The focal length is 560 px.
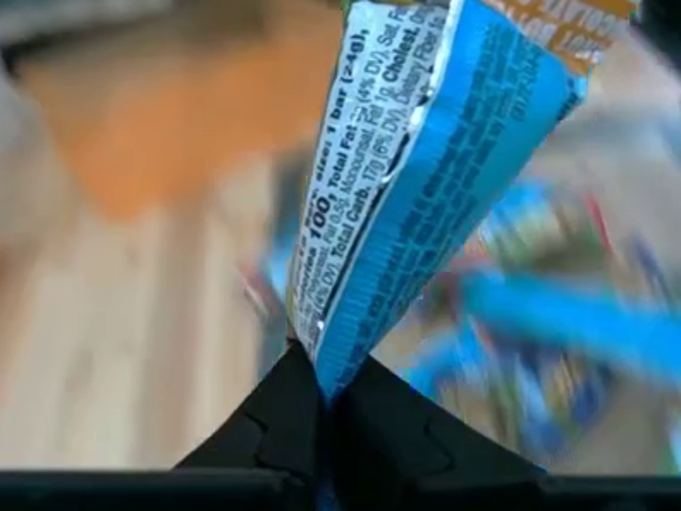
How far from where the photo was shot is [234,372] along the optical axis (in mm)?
318

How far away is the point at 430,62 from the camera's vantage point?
0.075 m

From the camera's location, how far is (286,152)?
0.454 meters

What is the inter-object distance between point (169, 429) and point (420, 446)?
0.264 metres

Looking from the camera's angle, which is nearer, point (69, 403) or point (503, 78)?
point (503, 78)

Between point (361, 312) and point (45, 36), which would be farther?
point (45, 36)

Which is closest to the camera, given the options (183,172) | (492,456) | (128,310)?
(492,456)

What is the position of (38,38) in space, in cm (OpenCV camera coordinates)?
(-36.1, -26.0, 63.3)

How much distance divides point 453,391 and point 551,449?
0.049 meters

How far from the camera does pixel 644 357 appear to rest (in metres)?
0.267

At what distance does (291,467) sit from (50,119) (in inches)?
21.04

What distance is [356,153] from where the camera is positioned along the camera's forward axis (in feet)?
0.265

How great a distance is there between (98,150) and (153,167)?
11.5cm

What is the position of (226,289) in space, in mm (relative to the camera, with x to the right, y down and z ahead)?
(-76, 23, 361)

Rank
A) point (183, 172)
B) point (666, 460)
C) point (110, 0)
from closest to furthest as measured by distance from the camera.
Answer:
point (666, 460) < point (183, 172) < point (110, 0)

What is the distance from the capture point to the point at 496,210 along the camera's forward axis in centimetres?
33.7

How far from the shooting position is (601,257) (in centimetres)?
33.3

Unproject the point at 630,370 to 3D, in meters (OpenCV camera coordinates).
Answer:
(0.133, 0.054, 0.273)

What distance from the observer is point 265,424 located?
70 mm

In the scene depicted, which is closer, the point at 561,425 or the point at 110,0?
the point at 561,425

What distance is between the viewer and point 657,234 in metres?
0.361

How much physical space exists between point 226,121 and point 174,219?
9.5 centimetres

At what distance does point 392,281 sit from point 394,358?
23.9cm
